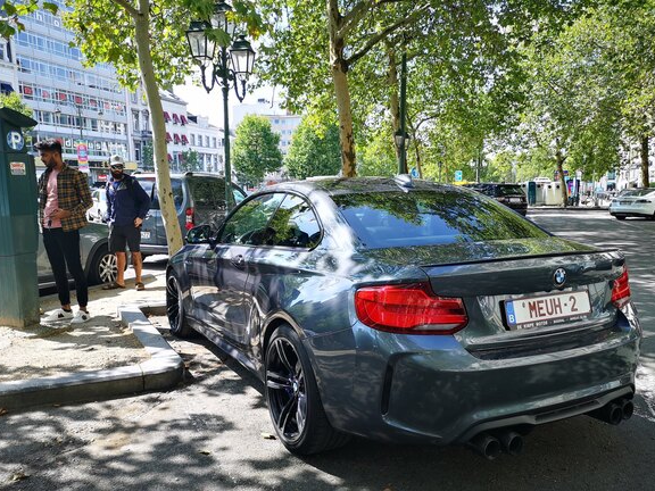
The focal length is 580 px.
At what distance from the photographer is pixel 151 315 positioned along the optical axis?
23.0 ft

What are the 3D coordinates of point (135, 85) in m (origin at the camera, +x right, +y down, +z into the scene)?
(-5.10, -4.26, 15.40)

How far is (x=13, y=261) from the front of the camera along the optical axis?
19.3 ft

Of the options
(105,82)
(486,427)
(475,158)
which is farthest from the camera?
(105,82)

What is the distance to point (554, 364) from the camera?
2693mm

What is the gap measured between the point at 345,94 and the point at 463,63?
10.5ft

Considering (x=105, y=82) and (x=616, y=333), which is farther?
(x=105, y=82)

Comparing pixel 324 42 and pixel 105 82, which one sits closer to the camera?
pixel 324 42

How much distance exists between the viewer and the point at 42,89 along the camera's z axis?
6620 cm

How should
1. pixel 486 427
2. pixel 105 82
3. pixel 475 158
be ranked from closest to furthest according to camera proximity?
1. pixel 486 427
2. pixel 475 158
3. pixel 105 82

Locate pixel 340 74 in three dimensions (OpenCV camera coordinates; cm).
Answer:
(33, -424, 1427)

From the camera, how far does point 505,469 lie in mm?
3022

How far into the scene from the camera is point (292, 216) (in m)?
3.82

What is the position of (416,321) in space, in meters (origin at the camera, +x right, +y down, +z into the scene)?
(0.40, 0.34, 2.59)

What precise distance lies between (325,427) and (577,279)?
1.50m

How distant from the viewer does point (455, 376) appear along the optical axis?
2.52 meters

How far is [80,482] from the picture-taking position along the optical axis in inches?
119

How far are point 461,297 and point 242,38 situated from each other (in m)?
9.42

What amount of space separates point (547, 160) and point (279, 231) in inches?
1919

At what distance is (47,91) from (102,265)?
66960mm

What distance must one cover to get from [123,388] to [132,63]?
35.0 feet

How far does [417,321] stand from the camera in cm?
259
